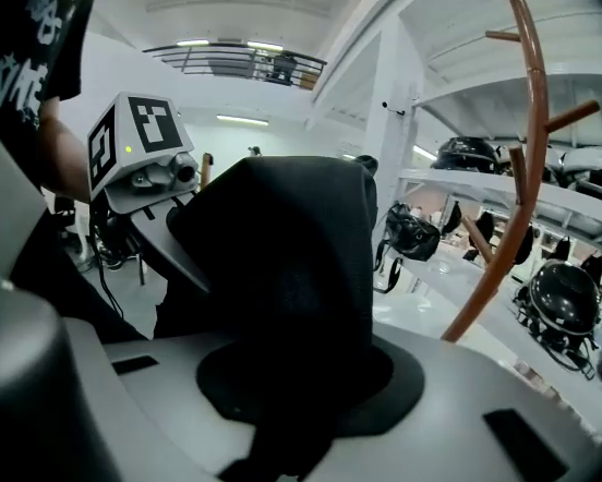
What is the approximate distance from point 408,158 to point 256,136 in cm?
407.3

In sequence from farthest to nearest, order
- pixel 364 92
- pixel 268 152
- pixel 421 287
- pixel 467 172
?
pixel 268 152
pixel 364 92
pixel 421 287
pixel 467 172

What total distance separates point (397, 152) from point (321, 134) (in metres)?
3.914

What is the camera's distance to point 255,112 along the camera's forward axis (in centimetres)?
336.7

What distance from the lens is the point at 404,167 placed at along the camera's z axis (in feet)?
2.484

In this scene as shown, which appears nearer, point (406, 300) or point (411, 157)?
point (411, 157)

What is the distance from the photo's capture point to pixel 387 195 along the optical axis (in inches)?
33.39

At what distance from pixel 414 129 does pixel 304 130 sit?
12.776 ft

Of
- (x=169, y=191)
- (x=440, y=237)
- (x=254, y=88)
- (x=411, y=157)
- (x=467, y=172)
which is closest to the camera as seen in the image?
(x=169, y=191)

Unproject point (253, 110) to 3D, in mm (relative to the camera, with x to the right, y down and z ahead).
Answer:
(-1207, -3106, 3296)

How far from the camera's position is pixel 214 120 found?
130.30 inches

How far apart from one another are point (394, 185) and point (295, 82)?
12.208ft

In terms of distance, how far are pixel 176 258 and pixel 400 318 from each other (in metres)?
1.144

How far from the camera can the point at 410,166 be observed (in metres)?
0.767

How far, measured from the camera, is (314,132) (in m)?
3.861

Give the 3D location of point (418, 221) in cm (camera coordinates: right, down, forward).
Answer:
(51.9, -8.3, 62.5)

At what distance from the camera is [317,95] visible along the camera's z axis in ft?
8.087

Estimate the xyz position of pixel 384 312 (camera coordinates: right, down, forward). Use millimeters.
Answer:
(526, 465, 934)

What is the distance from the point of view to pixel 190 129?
3.237 metres

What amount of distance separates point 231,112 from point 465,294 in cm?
494.6

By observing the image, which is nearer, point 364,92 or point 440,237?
point 440,237

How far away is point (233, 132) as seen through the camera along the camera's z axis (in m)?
3.555

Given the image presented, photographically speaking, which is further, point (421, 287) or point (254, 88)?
point (254, 88)
